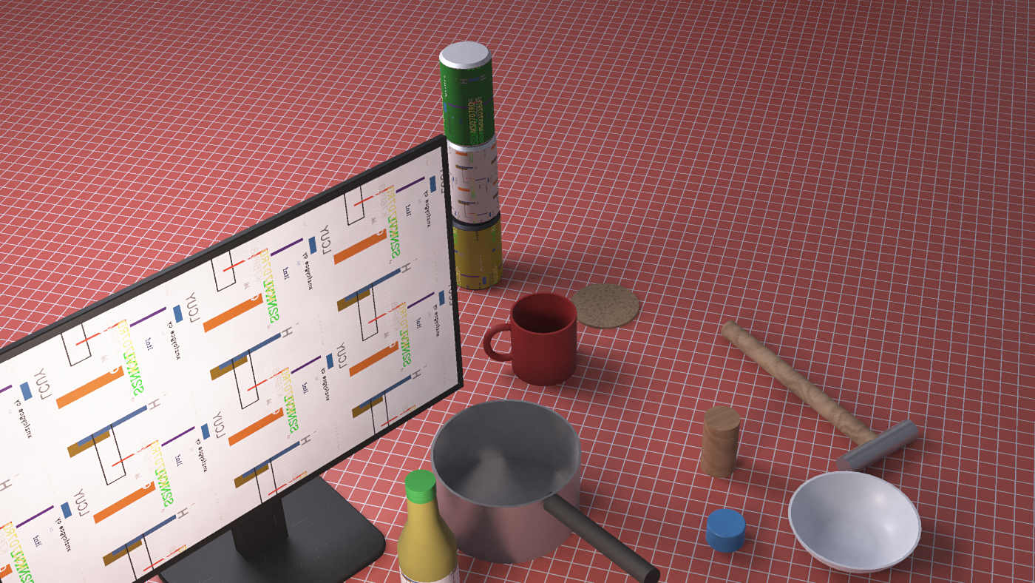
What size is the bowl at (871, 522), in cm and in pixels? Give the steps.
Actual span ~ 14.3 cm
Edges: (789, 522), (920, 522)
Apparent span = 920 - 789 = 131 px
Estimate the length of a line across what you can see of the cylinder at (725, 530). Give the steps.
Actual span ~ 4.8 cm
Edges: (725, 509), (725, 552)
Apparent span = 552 - 509 = 43 px
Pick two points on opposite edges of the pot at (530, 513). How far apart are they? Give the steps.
Actual span ~ 15.1 cm
Edges: (465, 553), (580, 484)
Apparent span = sqrt((580 - 465)**2 + (553 - 484)**2) = 134 px
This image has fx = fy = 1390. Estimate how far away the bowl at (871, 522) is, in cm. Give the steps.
Distance from the camera = focal length * actual span / apparent span = 1390 * 14.3 / 131 = 151.7 cm
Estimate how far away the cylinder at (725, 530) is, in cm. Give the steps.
Distance from the camera = focal length * actual span / apparent span = 1390 * 4.8 / 43 = 155.2 cm
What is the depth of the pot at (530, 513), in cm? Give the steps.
Distance from the camera = focal length * actual span / apparent span = 1390 * 15.1 / 134 = 156.6 cm
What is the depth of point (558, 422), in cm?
160.9
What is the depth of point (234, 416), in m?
1.419
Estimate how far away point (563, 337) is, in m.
1.742
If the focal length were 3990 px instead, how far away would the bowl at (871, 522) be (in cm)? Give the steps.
Distance from the camera = focal length * actual span / apparent span = 3990 * 14.3 / 131 = 435.5 cm
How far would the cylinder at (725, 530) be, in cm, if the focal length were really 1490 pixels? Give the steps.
Distance from the camera = focal length * actual span / apparent span = 1490 * 4.8 / 43 = 166.3 cm
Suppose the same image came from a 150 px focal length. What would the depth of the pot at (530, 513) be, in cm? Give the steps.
Distance from the camera = focal length * actual span / apparent span = 150 * 15.1 / 134 = 16.9 cm
